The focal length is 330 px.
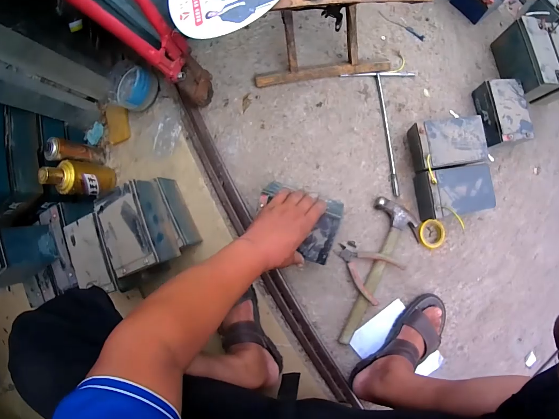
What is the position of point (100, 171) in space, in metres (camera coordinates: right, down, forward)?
(-0.431, -0.090, 0.701)

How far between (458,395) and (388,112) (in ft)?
1.954

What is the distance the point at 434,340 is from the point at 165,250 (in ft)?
1.908

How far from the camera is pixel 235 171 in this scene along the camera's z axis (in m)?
0.699

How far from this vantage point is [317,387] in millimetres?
668

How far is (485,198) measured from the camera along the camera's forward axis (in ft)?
1.915

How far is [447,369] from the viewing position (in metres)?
0.659

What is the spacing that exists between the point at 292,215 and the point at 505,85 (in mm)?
568

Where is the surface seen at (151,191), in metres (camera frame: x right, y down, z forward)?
(-0.246, -0.034, 0.596)

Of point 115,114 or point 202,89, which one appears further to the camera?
point 115,114

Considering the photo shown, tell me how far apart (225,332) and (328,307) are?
8.91 inches

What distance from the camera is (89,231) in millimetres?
546

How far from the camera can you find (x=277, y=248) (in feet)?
1.601

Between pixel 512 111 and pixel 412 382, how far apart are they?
61.6 centimetres

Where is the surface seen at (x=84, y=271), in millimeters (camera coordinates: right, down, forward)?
(-380, 113, 546)

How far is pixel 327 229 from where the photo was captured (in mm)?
564

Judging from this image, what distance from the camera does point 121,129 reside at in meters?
0.728

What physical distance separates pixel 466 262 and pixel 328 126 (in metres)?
0.455

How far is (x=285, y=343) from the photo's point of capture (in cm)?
68.1
